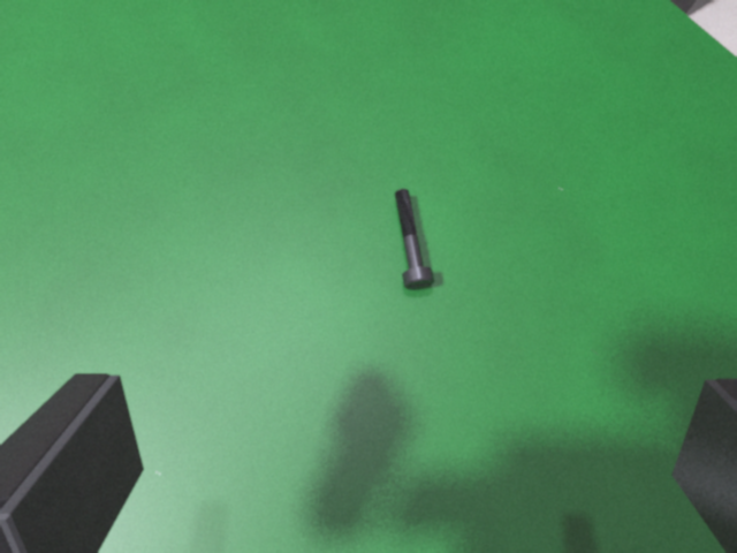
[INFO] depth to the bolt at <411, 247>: 18.2 cm
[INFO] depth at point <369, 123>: 21.1 cm
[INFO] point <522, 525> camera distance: 15.8 cm
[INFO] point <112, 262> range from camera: 17.8 cm
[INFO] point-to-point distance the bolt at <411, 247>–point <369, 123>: 6.4 cm
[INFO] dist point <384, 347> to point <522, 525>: 7.3 cm
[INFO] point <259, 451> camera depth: 15.9 cm
